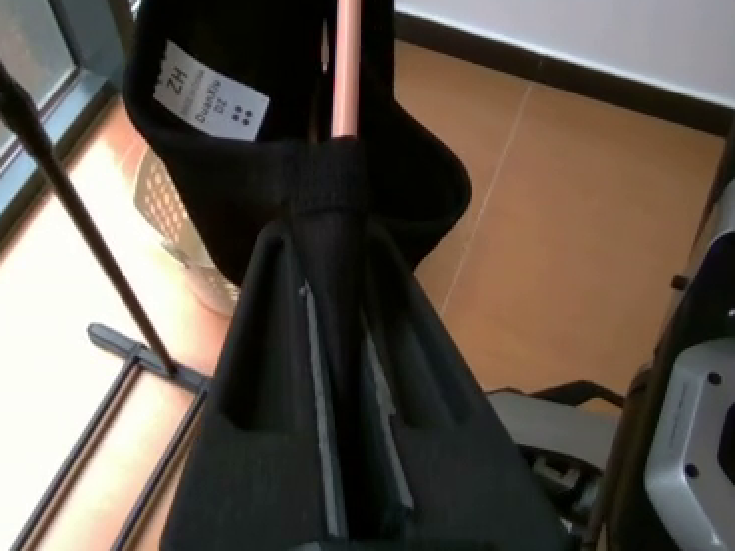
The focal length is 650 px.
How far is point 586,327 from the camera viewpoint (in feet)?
4.48

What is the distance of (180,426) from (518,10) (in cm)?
121.6

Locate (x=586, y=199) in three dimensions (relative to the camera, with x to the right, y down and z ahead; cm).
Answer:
(47.8, -16.9, 151.1)

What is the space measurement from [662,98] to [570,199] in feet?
1.15

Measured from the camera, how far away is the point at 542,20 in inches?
61.84

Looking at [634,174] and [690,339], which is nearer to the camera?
[690,339]

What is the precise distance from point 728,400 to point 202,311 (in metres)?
1.06

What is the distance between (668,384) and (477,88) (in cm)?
133.0

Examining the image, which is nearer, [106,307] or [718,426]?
[718,426]

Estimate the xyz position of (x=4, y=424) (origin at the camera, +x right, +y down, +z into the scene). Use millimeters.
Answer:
(-699, 290, 1167)

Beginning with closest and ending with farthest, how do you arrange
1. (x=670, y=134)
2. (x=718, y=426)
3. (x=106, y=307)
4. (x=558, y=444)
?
1. (x=718, y=426)
2. (x=558, y=444)
3. (x=106, y=307)
4. (x=670, y=134)

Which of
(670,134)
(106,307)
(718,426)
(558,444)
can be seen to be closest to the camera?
(718,426)

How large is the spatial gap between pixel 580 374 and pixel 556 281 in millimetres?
203

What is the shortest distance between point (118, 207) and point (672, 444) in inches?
50.49

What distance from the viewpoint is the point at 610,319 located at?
54.30 inches

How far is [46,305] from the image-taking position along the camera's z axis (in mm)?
1290

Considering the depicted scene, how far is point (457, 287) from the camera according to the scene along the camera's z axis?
1386 millimetres

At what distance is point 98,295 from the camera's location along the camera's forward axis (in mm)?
1312

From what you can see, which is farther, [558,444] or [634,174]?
[634,174]

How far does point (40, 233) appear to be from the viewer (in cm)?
136.7

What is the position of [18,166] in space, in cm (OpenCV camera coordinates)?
(-79.6, -25.1, 137.7)

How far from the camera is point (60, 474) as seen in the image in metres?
1.12

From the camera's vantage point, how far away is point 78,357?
1.24 m
